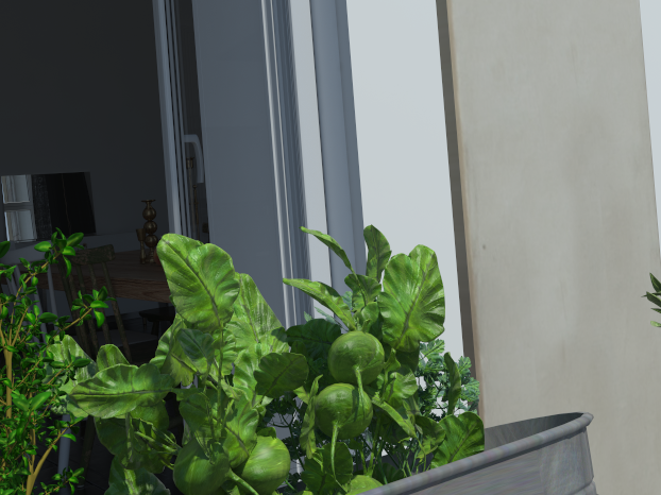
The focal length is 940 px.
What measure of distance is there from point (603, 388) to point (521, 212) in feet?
1.54

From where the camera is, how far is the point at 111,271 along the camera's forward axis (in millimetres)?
3352

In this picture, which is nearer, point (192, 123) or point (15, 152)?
point (15, 152)

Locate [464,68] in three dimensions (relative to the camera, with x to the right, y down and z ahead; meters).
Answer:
(0.27, -0.36, 1.87)

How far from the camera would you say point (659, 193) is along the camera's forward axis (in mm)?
2388

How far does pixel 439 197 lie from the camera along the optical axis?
195 centimetres

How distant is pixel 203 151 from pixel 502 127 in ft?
41.5

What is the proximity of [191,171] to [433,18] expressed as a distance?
40.8 ft

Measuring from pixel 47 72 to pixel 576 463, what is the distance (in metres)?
7.49

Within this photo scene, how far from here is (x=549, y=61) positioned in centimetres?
201

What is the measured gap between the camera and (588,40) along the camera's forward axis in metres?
2.09

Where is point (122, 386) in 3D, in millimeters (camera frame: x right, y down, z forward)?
(-103, 68, 481)

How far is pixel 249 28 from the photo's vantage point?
50.5 ft

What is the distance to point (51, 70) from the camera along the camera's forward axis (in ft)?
24.7

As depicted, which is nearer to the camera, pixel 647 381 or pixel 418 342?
pixel 418 342

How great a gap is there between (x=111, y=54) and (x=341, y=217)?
21.0ft

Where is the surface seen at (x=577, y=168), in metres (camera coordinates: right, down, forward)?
(0.55, -0.18, 2.06)

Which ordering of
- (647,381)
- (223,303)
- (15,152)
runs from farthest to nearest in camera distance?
(15,152) → (647,381) → (223,303)

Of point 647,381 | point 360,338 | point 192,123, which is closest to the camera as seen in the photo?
point 360,338

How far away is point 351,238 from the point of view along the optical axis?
187cm

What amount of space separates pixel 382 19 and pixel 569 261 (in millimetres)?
675

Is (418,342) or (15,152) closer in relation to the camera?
(418,342)

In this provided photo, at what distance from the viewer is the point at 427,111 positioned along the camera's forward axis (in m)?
1.93
